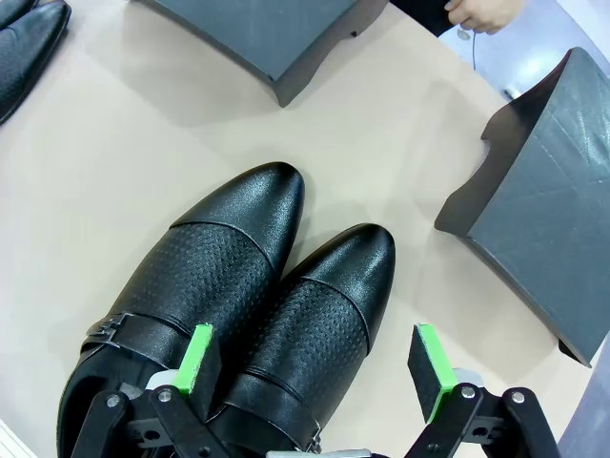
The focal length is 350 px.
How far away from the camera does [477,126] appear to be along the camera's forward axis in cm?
31.4

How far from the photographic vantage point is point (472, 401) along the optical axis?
91mm

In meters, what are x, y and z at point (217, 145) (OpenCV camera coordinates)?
(-0.072, -0.073, 0.268)

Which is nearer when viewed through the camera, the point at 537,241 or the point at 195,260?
the point at 195,260

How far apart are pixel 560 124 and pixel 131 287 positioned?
13.62 inches

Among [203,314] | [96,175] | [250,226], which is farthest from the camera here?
[96,175]

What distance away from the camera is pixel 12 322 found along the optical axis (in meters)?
0.216

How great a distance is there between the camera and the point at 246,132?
0.273 metres

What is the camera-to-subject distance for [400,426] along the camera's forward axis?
0.258 meters

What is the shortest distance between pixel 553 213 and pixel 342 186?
0.177 meters

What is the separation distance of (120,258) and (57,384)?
0.417 feet

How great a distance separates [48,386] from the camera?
0.702 feet

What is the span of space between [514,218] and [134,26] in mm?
385

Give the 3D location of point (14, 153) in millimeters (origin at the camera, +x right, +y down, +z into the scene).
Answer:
(-275, -78, 235)

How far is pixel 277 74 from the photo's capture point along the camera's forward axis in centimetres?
22.0

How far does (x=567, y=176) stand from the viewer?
0.734ft

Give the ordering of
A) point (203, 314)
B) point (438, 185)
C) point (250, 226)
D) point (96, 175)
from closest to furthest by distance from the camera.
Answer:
point (203, 314) < point (250, 226) < point (96, 175) < point (438, 185)

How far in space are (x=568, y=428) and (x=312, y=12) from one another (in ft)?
1.718

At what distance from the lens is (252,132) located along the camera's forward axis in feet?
0.898

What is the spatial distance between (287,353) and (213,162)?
16.1cm

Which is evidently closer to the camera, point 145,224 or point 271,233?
point 271,233

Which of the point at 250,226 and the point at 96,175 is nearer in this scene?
the point at 250,226

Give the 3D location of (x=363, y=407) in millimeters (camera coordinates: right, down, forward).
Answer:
(47, 141, 256)
